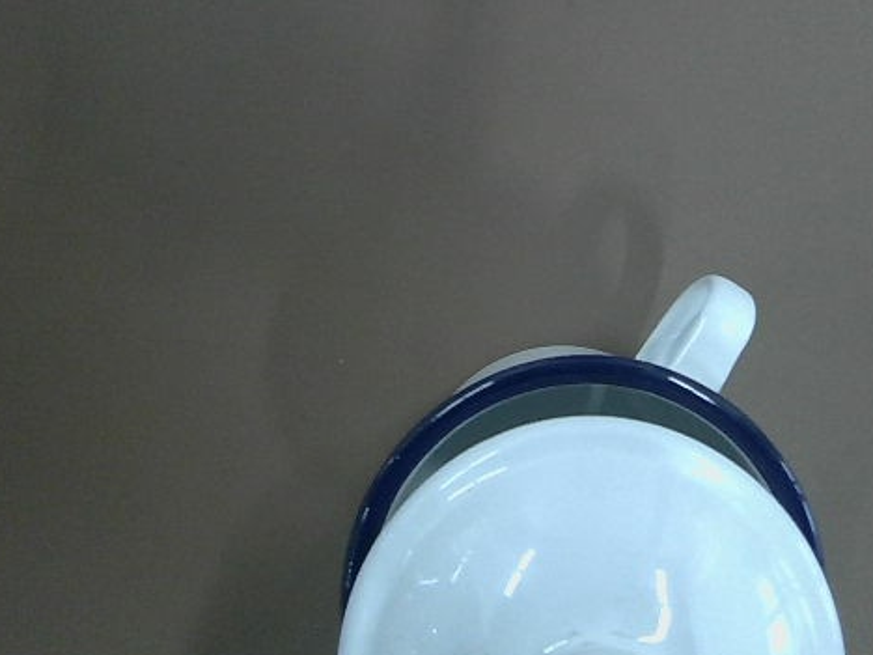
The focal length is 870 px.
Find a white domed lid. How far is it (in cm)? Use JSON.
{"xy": [586, 553], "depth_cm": 15.9}
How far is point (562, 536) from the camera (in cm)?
16.0
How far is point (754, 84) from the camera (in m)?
0.300
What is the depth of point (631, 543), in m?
0.160
